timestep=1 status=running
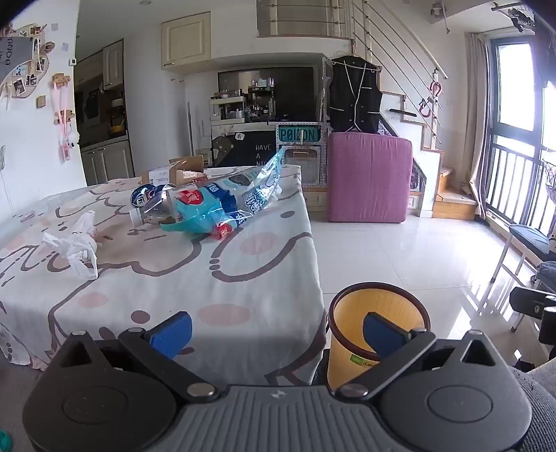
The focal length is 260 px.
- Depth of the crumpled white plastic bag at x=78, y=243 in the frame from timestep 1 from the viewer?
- About 27.3cm.
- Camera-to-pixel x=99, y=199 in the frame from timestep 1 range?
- About 63.0cm.
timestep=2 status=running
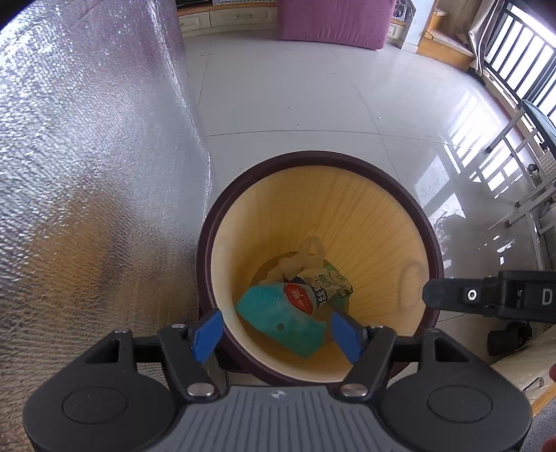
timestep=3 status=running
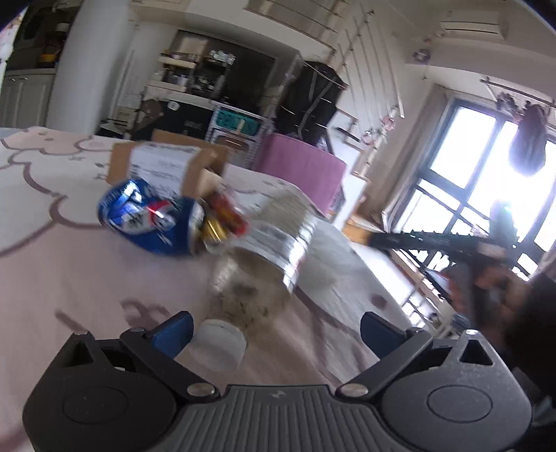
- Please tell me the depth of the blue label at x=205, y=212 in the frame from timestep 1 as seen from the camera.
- About 33.8cm.
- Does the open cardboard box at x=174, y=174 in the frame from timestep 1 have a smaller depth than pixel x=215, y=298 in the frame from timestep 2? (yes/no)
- No.
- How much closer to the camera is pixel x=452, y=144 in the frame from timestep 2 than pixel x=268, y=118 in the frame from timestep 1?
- 108.1cm.
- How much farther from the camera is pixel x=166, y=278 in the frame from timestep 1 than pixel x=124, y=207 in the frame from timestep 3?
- 8.2cm.
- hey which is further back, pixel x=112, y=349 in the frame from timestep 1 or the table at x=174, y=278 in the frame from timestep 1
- The table at x=174, y=278 in the frame from timestep 1.
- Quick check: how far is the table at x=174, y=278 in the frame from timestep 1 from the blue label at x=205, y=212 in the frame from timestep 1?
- About 10.4cm.
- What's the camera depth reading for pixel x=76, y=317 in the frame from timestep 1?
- About 22.3cm.
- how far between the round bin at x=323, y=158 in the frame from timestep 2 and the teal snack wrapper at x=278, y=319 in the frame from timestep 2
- About 19.2cm.
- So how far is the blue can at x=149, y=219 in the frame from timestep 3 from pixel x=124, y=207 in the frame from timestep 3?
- About 2.8cm.
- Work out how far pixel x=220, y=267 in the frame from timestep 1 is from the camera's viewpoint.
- About 29.7cm.
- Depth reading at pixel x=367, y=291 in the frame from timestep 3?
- About 32.0cm.
